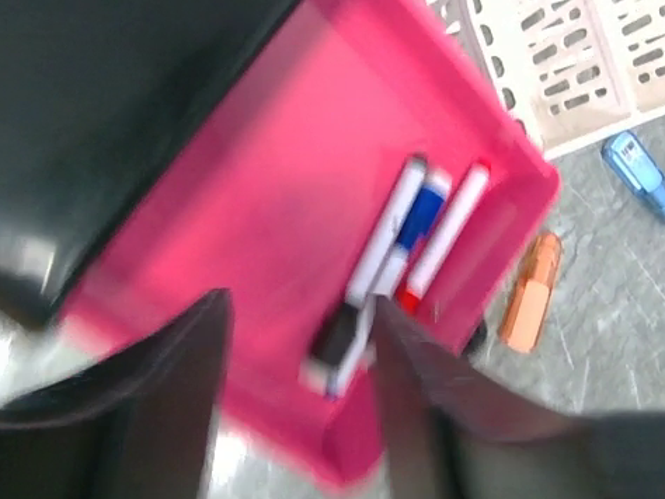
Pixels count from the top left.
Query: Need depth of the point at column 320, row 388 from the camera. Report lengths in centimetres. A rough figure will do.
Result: 24 centimetres
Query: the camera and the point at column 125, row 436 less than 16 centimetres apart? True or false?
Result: True
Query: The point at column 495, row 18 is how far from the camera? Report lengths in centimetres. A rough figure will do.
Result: 38 centimetres
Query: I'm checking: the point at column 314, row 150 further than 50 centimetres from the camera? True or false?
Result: False
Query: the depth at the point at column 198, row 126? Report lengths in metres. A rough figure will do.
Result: 0.16 metres
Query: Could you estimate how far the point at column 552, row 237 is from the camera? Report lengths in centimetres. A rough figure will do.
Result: 39 centimetres
